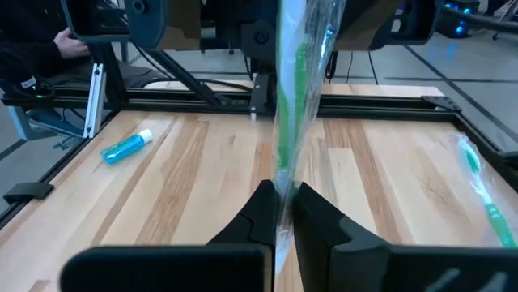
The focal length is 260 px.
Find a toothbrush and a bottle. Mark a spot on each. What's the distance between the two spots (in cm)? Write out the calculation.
Toothbrush: at (470, 159), depth ≈ 23.1 cm
Bottle: at (130, 145), depth ≈ 46.5 cm
Offset in the image plane ≈ 41.7 cm
Depth offset = 46.5 - 23.1 = 23.4 cm
Straight-line distance = √(offset in the image plane² + depth offset²) = √(41.7² + 23.4²) = 47.8 cm
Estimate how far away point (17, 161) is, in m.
1.68
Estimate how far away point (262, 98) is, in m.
0.58
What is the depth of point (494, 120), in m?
2.13
